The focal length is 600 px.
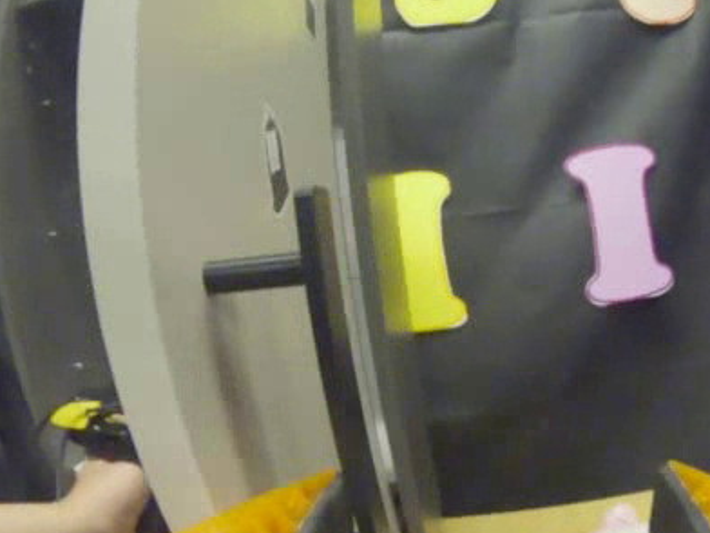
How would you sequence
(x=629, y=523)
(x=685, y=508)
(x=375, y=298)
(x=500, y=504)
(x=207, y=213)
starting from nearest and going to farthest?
1. (x=685, y=508)
2. (x=207, y=213)
3. (x=375, y=298)
4. (x=629, y=523)
5. (x=500, y=504)

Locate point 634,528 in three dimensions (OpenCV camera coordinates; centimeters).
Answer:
(30.8, 35.6, 55.6)

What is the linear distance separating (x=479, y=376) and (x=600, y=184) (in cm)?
39.7

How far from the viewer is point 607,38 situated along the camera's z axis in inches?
34.52

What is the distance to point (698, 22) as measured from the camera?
2.732 feet

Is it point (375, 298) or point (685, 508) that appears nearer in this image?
point (685, 508)

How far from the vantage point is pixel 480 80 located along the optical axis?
3.012 feet

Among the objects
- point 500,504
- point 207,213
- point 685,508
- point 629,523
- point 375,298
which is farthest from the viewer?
point 500,504

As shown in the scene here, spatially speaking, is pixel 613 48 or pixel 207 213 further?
pixel 613 48

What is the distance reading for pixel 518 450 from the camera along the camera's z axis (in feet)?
2.800

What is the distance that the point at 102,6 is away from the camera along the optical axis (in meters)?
0.112

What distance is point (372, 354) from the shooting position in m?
0.472

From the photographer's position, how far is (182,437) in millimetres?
121

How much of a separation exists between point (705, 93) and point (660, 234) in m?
0.307

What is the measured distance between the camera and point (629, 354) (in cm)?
83.4

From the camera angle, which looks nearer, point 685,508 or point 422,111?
point 685,508

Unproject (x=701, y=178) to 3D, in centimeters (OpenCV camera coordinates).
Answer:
(57.2, -16.9, 82.9)

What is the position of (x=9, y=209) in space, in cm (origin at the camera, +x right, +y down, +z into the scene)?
(-34.5, -5.8, 49.2)

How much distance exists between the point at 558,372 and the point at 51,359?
2.334ft

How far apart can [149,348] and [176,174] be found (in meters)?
0.047

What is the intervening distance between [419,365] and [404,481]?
1.358ft

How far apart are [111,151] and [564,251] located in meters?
0.839

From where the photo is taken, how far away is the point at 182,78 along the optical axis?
0.140 m
